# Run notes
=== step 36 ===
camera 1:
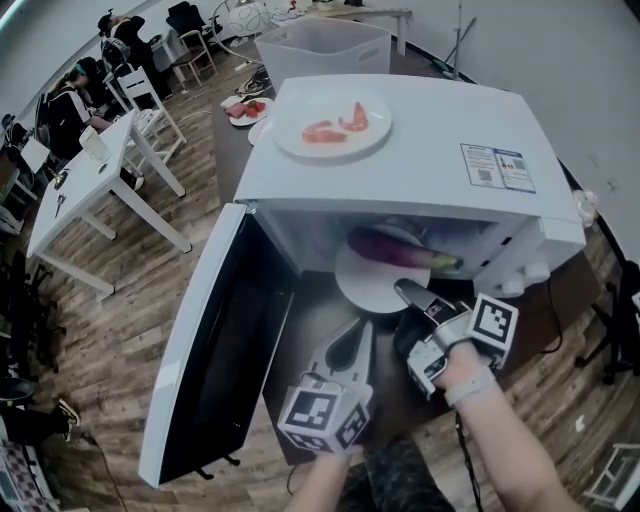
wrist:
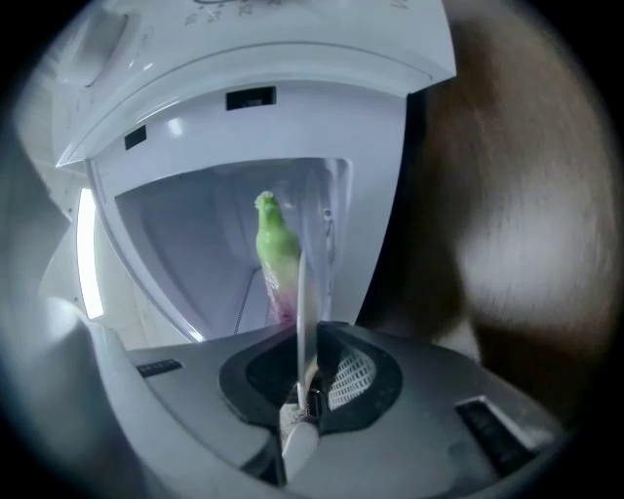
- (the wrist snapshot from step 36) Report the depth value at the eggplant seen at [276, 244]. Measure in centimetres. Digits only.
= 10.1
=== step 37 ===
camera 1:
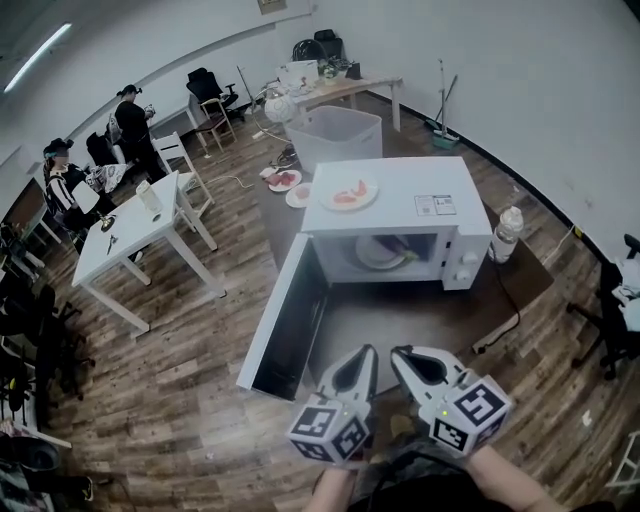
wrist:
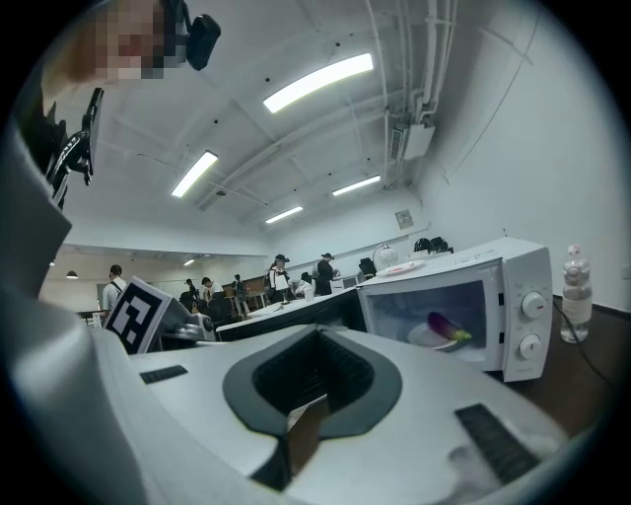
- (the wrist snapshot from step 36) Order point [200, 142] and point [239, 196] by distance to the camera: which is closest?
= point [200, 142]
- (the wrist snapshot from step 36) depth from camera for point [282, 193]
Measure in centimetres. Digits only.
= 31.5
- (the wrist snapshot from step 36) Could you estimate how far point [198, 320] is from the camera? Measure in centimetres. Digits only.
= 15.3
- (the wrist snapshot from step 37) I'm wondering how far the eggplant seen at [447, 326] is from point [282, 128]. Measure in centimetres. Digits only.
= 309.1
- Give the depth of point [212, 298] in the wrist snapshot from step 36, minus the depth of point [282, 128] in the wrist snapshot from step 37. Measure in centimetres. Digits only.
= -193.2
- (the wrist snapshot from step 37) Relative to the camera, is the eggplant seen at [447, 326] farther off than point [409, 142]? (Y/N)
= N
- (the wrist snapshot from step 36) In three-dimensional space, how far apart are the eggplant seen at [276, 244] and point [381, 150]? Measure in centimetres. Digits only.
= 8.8
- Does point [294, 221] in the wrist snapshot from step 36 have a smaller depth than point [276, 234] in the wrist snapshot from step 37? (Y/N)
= Y
